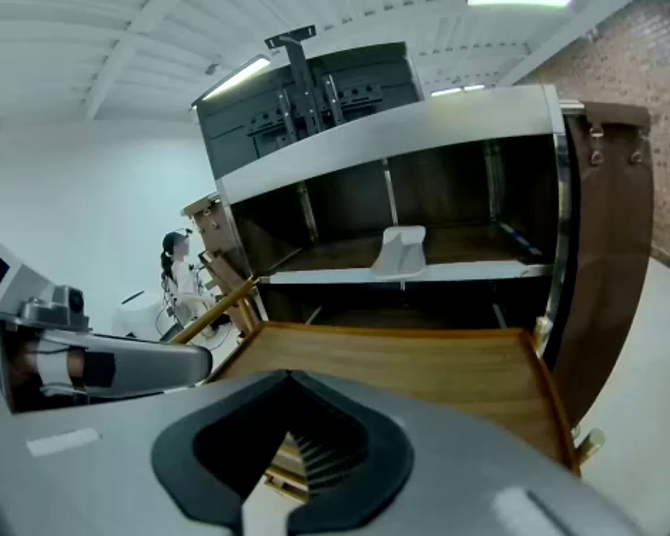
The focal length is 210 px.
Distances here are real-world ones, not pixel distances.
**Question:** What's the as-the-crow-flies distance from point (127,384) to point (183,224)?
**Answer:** 3.17 m

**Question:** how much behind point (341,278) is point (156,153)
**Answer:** 1.52 m

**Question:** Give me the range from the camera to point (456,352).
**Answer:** 0.38 m

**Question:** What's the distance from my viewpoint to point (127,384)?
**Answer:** 0.07 m

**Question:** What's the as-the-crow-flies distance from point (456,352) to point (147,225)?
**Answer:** 3.02 m

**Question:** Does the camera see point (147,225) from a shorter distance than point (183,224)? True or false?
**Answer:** true

